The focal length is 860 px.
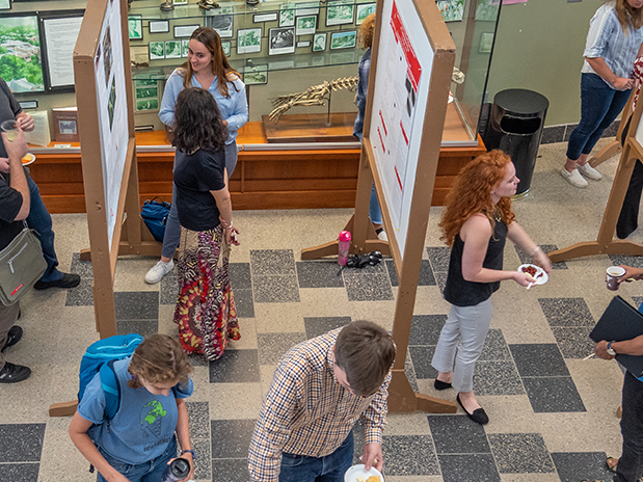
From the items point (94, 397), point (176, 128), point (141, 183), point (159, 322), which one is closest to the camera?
point (94, 397)

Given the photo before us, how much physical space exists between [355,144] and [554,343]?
2007mm

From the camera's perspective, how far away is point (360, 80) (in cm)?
576

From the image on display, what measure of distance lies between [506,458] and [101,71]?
2.80m

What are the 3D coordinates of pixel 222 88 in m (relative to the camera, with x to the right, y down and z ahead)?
(-0.60, -0.92, 5.21)

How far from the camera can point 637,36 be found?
21.9ft

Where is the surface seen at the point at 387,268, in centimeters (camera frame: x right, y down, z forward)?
(45, 19, 599)

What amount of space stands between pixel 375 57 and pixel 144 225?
2.00 m

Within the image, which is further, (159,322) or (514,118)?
(514,118)

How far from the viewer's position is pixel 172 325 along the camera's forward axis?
210 inches

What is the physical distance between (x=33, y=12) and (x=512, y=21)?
148 inches

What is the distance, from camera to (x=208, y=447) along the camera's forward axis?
4.42 metres

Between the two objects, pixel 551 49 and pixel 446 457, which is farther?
pixel 551 49

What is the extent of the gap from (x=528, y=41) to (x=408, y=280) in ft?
12.3

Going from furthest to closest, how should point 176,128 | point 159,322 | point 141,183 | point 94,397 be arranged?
point 141,183, point 159,322, point 176,128, point 94,397

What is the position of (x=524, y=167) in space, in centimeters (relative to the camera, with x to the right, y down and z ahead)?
(153, -56, 684)

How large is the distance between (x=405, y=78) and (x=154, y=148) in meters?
2.53

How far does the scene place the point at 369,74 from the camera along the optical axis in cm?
523

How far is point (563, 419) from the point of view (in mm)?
4826

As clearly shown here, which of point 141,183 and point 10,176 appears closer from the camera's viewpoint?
point 10,176

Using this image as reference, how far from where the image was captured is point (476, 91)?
668cm

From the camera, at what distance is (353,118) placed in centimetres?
645

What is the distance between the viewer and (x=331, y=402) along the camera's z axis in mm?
3037
